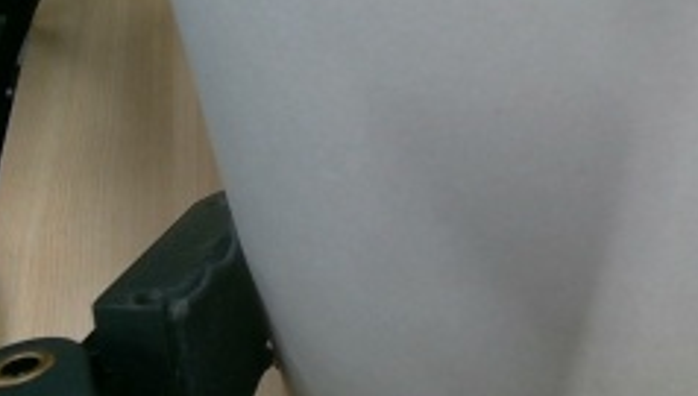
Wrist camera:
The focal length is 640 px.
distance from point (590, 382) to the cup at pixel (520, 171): 1.0 inches
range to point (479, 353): 2.4 inches
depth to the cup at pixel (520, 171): 2.0 inches
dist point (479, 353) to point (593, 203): 0.7 inches
